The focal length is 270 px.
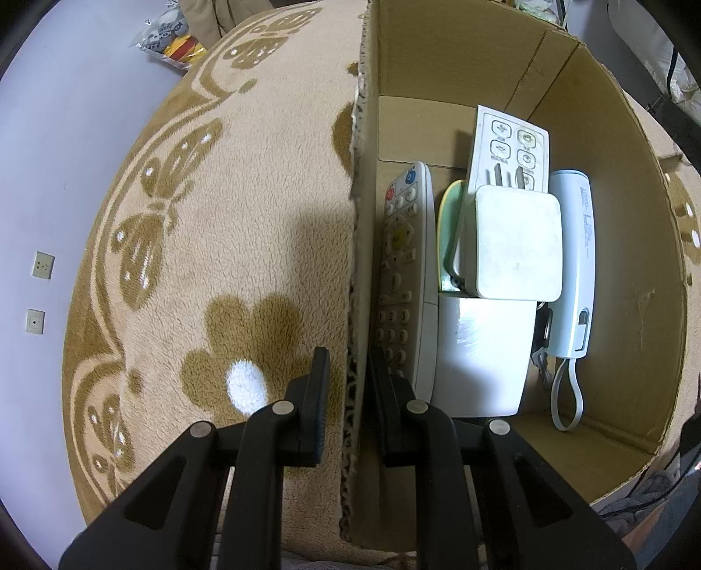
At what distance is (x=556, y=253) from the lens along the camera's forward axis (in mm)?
95

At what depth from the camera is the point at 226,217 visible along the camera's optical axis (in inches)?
7.11

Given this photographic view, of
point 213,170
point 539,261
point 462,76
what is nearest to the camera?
point 539,261

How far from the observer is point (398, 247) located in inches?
5.34

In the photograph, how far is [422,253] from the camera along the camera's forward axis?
0.121 m

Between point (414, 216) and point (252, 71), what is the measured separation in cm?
26.7

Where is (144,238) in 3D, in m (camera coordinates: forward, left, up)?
(0.198, 0.190, 0.045)

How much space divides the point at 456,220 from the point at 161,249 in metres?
0.223

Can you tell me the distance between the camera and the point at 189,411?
15.9cm

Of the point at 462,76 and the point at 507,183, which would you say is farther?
the point at 462,76

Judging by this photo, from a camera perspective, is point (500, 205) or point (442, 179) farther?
point (442, 179)

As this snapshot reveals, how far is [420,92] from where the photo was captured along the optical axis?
0.166 m

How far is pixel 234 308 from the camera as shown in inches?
6.60

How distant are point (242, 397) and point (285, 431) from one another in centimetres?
10.6

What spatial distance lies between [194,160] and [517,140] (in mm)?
256

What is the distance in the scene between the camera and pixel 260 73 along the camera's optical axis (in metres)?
0.215

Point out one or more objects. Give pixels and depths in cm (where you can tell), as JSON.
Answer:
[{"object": "white block", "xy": [479, 354], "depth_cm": 11.4}, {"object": "flat white remote", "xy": [508, 145], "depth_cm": 11.7}, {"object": "strap", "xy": [555, 398], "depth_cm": 11.9}, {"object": "open cardboard box", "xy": [622, 210]}, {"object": "square white charger", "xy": [513, 240], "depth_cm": 10.1}]

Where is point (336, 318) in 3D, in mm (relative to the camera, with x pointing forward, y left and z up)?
(158, 7, -19)
